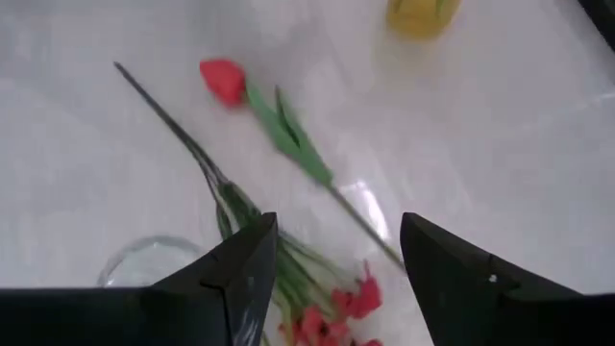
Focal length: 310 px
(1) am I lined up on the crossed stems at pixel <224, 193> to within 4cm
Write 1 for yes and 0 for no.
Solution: 0
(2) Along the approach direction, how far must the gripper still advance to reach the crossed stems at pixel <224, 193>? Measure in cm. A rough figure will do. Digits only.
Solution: 15
